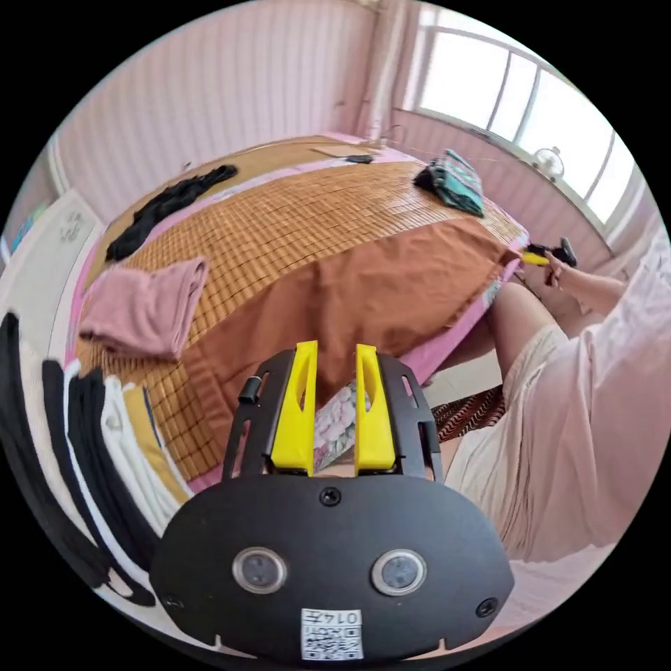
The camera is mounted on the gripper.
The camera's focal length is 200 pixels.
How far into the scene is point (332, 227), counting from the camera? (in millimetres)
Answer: About 535 millimetres
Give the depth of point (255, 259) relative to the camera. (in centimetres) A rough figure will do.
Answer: About 46 centimetres
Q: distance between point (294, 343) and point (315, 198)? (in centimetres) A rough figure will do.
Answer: About 61 centimetres
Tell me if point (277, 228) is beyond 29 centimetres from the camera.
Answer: Yes
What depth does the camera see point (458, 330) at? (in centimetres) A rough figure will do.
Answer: About 42 centimetres
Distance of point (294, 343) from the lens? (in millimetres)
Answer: About 315 millimetres
